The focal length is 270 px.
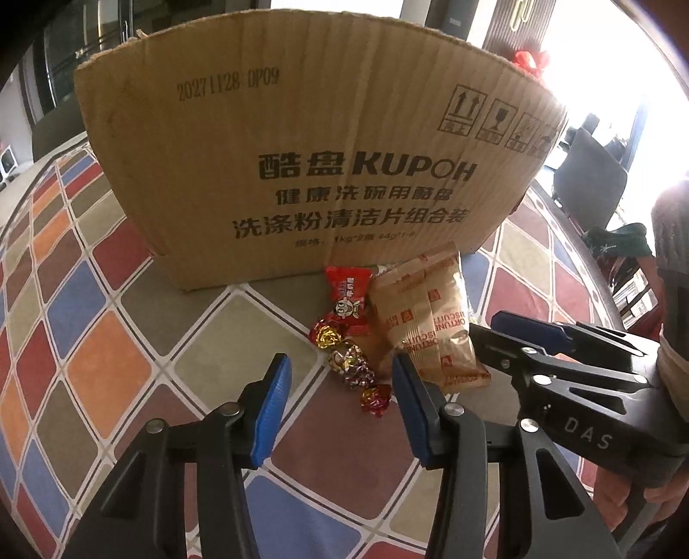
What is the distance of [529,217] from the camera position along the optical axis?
0.26 m

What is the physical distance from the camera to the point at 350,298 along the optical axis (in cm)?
15.4

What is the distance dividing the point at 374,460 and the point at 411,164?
14.8cm

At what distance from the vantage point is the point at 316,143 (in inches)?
3.40

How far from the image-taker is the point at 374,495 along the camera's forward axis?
0.361 feet

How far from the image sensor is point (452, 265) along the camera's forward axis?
0.14 metres

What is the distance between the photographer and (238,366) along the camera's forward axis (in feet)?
0.45

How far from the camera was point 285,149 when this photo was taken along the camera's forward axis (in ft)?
0.28

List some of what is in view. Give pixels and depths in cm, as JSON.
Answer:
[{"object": "cardboard box", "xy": [319, 164], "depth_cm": 9.5}, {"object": "tan biscuit pack", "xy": [431, 327], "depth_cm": 12.4}, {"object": "red candy packet", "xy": [349, 297], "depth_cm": 15.4}]

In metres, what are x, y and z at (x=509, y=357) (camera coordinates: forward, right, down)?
(0.104, 0.079, 0.030)

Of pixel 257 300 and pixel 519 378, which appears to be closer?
pixel 519 378

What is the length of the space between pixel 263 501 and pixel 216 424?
0.08m

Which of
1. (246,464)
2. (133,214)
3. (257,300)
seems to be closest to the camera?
(246,464)

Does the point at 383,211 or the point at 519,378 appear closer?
the point at 519,378

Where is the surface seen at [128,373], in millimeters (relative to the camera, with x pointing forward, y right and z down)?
(121, -134, 51)

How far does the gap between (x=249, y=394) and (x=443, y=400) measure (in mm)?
69

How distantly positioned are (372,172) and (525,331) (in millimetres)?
133

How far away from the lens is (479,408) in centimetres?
14.0
